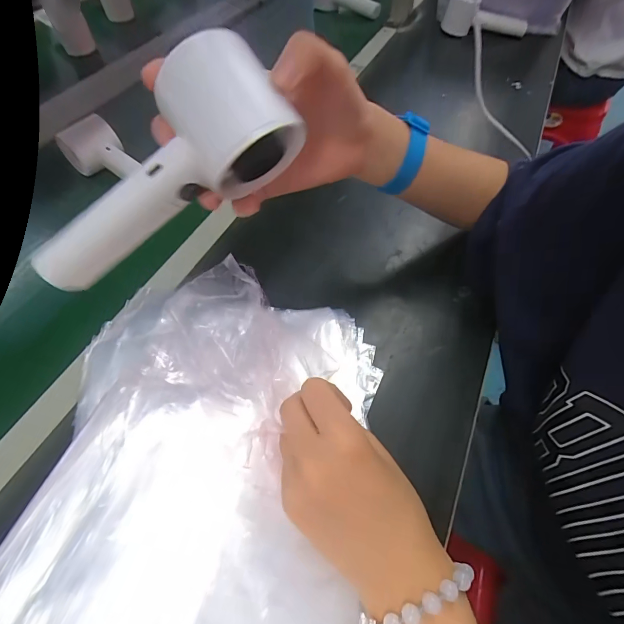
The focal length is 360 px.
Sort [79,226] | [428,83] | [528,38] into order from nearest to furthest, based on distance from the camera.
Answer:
[79,226], [428,83], [528,38]

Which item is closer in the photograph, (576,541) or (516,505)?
(576,541)

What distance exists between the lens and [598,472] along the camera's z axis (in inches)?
10.00

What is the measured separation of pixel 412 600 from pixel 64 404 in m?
0.283

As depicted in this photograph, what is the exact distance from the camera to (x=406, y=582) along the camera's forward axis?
17.2 centimetres

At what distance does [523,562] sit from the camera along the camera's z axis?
0.378 metres

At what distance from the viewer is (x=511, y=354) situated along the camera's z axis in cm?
36.3

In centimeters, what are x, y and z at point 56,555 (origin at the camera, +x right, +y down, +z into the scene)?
(-16.3, 15.4, 22.7)

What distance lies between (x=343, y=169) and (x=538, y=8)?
728mm

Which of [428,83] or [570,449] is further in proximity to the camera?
[428,83]

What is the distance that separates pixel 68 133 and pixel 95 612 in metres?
0.458

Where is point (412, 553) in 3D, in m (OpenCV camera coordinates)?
(0.049, 0.119, 0.176)

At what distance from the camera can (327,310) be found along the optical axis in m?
0.354

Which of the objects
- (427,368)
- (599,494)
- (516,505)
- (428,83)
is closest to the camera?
(599,494)

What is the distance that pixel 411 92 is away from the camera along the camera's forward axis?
572 mm

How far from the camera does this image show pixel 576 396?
257mm

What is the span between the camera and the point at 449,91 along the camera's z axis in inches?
22.74

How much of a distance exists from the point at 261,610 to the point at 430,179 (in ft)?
1.117

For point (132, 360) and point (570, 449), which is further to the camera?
point (132, 360)

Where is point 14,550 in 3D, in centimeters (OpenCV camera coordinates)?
(-19.4, 15.5, 23.3)

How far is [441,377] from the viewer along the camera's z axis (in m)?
0.329

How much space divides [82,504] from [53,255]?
16.8 centimetres

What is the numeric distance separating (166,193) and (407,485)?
208 mm
